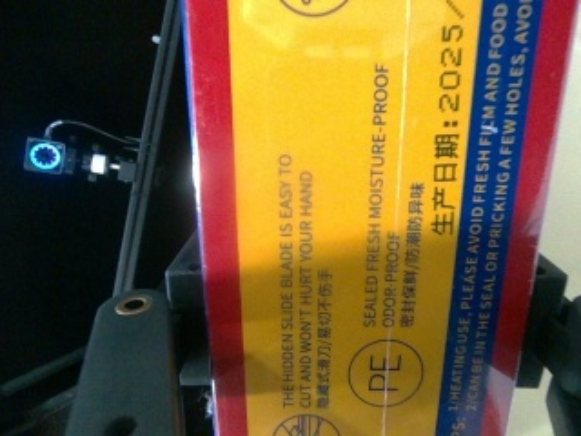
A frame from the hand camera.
what depth is the box seen at (x=376, y=218) at
[a] 3.6 cm [b] 2.0 cm [c] 6.5 cm
[c] 6.5 cm
Which is the closer of the two, the spot at (x=235, y=271) or the spot at (x=48, y=82)?
[a] the spot at (x=235, y=271) [b] the spot at (x=48, y=82)
[a] the spot at (x=235, y=271)
Estimate the distance from the camera to the spot at (x=345, y=356).
[a] 13.7 cm [b] 7.3 cm
[b] 7.3 cm
For this image, determine the depth of the spot at (x=569, y=244).
[a] 33.4 cm [b] 23.8 cm
[b] 23.8 cm
Need depth of the spot at (x=256, y=77) from the camera.
[a] 5.9 cm [b] 12.5 cm
[a] 5.9 cm
